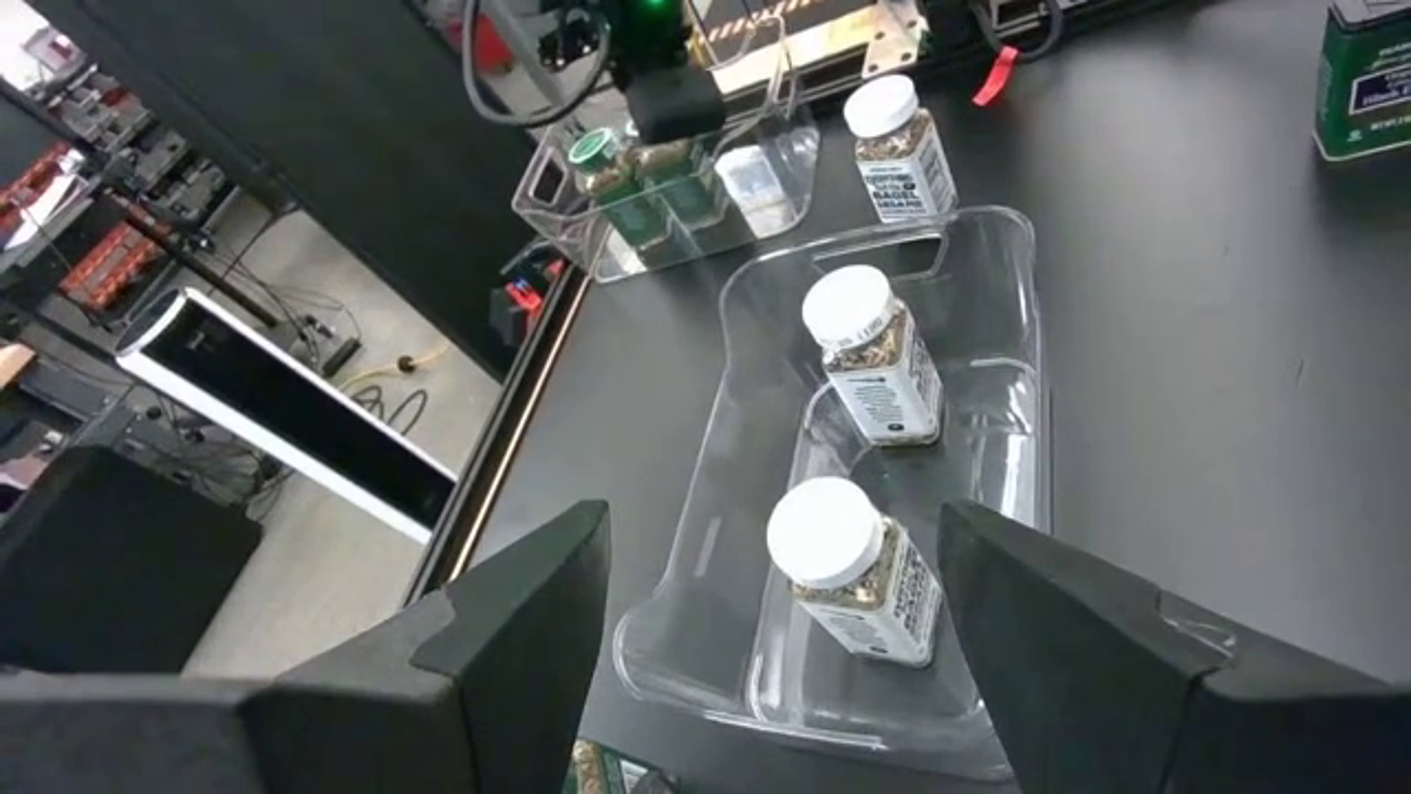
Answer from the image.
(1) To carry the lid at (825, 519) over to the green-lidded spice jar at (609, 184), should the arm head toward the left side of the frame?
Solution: Yes.
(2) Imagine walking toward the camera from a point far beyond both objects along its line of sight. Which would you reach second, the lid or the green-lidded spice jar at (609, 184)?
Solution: The lid.
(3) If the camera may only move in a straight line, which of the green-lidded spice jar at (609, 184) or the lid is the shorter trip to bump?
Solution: The lid.
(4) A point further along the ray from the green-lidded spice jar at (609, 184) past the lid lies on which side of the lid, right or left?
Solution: Right.
